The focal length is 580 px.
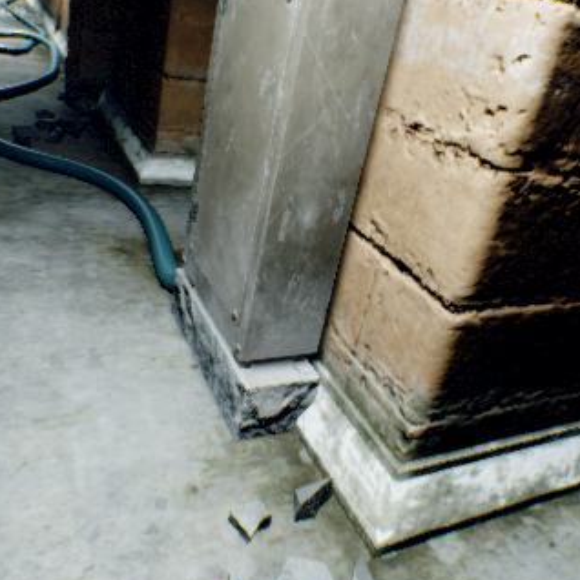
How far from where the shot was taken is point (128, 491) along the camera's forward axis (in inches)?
58.3

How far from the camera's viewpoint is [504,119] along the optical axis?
111 cm

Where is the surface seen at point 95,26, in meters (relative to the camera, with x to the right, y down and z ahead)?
(-1.50, -2.06, 4.35)

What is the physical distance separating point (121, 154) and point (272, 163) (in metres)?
2.66

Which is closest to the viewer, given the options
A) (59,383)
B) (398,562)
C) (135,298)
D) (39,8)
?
(398,562)

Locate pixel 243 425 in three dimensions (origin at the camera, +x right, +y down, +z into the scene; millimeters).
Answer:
(-128, 366, 1679)

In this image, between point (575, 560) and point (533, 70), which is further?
point (575, 560)

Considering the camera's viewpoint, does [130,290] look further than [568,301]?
Yes

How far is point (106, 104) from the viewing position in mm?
4434

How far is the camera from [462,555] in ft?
4.94

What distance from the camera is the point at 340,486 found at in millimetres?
1570

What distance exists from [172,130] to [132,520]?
2.46 meters

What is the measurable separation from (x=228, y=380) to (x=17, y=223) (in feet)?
4.84

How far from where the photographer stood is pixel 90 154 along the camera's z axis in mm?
3639

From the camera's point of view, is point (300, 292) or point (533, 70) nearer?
point (533, 70)

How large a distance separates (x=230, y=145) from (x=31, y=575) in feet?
3.57

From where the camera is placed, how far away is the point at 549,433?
1717 millimetres

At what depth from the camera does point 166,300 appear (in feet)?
7.48

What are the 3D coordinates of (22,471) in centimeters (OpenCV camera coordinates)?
(-64, 42, 147)

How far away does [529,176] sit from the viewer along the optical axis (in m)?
1.18

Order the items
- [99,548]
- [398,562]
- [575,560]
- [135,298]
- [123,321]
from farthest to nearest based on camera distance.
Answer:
1. [135,298]
2. [123,321]
3. [575,560]
4. [398,562]
5. [99,548]

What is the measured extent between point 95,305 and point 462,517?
1395 mm

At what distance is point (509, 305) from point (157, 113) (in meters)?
2.58
